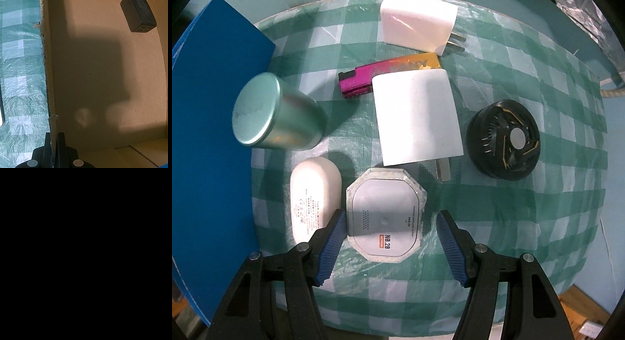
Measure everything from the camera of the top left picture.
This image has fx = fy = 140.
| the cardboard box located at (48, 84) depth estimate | 9.3 centimetres. |
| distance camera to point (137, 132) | 22.0 centimetres. |
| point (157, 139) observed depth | 22.6 centimetres. |
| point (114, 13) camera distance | 22.7 centimetres. |
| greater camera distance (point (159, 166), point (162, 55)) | Point (162, 55). |
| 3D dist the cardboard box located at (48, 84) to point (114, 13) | 20.6 centimetres. |
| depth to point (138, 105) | 22.3 centimetres. |
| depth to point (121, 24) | 22.8 centimetres. |
